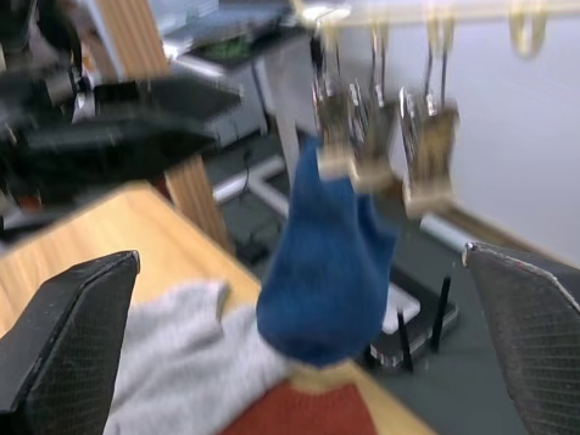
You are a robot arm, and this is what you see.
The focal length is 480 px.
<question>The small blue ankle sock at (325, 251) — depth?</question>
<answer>Approximately 30.4 cm.</answer>
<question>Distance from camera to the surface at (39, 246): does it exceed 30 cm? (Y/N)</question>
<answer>Y.</answer>
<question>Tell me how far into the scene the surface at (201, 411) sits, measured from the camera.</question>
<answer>Approximately 34.1 cm.</answer>
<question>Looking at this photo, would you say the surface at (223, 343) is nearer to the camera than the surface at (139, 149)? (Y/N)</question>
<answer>N.</answer>
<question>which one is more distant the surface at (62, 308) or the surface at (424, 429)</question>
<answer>The surface at (424, 429).</answer>
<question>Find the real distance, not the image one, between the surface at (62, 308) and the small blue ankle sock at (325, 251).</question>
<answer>Approximately 24.0 cm.</answer>
